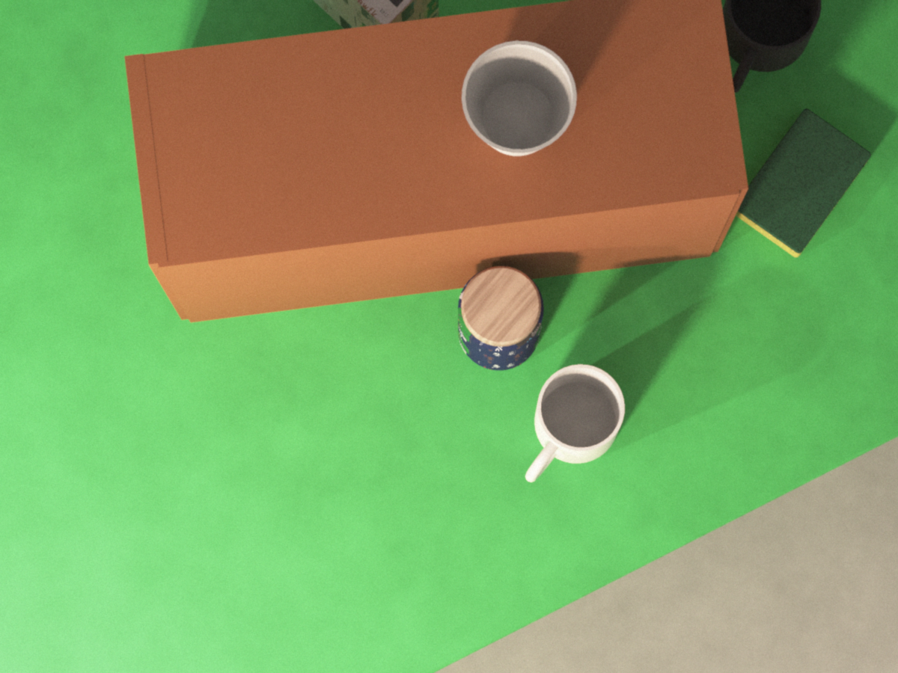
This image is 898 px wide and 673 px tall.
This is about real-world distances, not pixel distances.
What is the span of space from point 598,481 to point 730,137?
40.5 centimetres

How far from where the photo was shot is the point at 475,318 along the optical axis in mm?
2651

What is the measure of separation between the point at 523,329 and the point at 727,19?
35.7 centimetres

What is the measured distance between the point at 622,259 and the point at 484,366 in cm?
15.7

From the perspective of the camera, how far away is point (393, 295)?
2802 millimetres

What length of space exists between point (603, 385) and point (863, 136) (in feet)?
1.12

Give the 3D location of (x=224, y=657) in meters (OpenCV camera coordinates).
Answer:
(-0.200, 0.287, 2.761)

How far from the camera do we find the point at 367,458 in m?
2.79

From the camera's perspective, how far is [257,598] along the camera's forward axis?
276.9 cm

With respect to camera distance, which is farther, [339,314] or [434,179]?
[339,314]

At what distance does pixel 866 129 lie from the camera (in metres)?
2.83

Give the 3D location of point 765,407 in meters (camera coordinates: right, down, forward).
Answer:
(0.286, 0.064, 2.792)

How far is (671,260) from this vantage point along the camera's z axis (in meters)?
2.81

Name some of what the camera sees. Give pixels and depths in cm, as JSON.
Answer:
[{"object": "sponge", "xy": [801, 182], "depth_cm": 279.4}]

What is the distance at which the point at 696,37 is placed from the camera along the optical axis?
253.4 centimetres

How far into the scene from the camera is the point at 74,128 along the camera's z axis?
9.290 feet

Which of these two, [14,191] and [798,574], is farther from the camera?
[798,574]

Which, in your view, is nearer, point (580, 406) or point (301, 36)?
point (301, 36)
